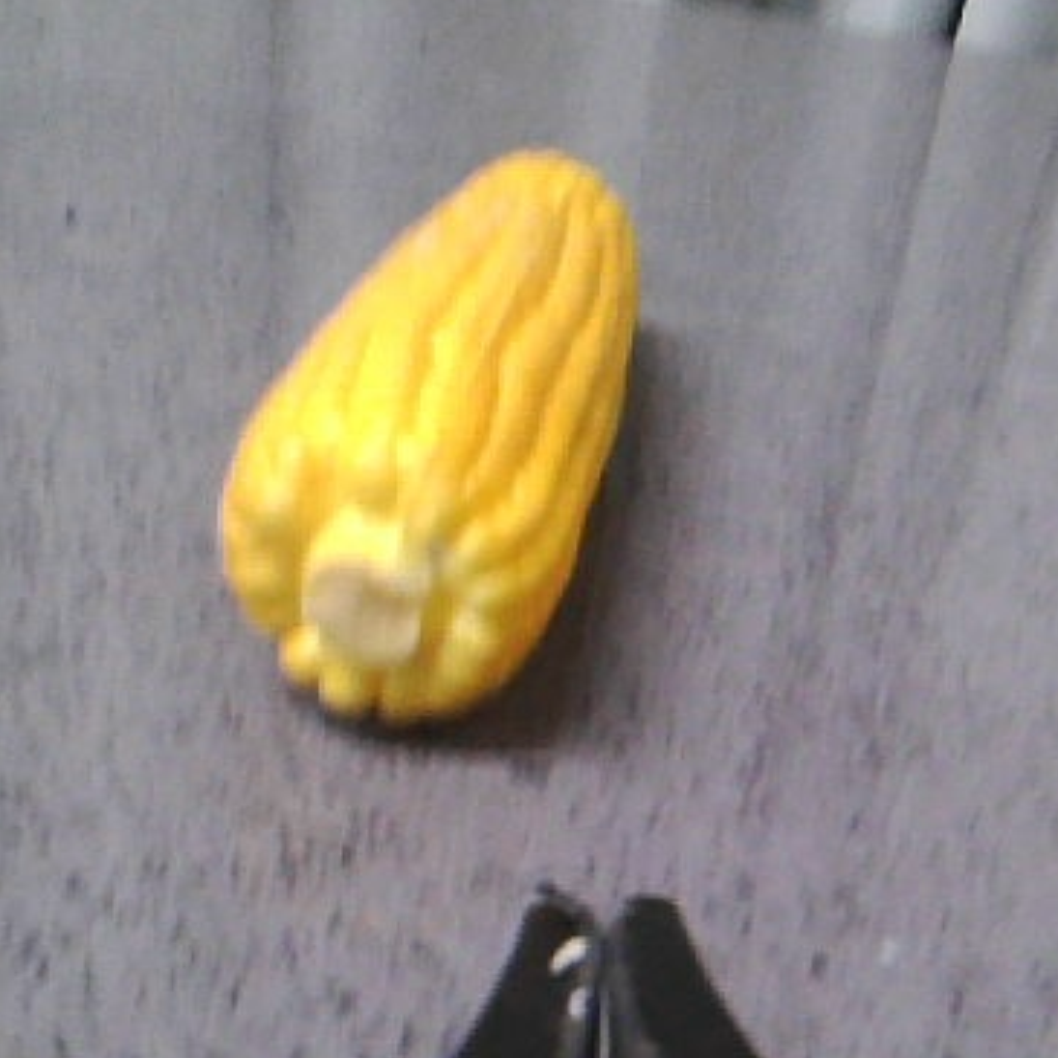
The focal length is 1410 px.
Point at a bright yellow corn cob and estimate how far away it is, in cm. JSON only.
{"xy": [415, 468], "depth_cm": 18.6}
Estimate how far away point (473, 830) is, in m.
0.195
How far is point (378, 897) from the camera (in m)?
0.183
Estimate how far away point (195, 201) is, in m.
0.368
